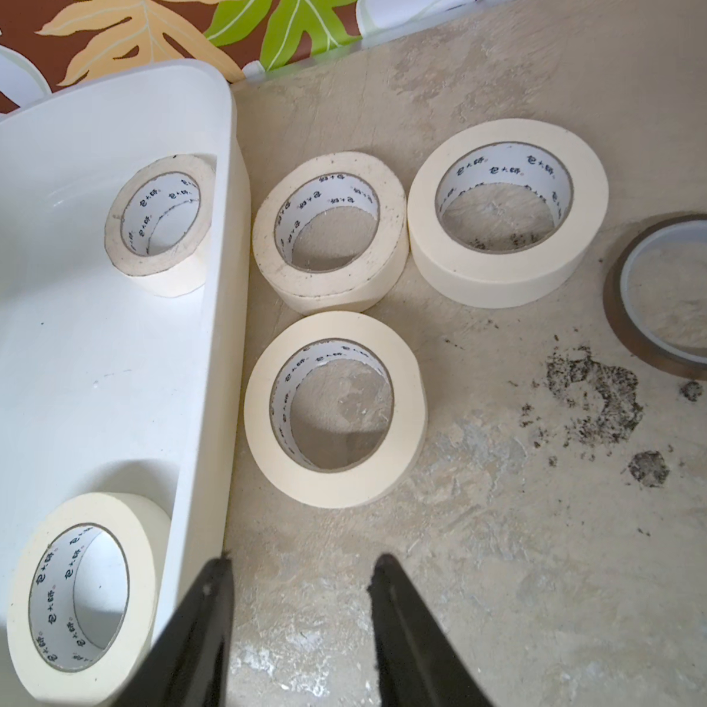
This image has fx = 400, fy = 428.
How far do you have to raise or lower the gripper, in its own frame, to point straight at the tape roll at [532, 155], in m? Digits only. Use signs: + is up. 0.079
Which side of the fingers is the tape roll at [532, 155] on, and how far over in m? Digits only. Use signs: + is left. -0.157
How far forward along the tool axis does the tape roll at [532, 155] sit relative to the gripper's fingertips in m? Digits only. 0.234
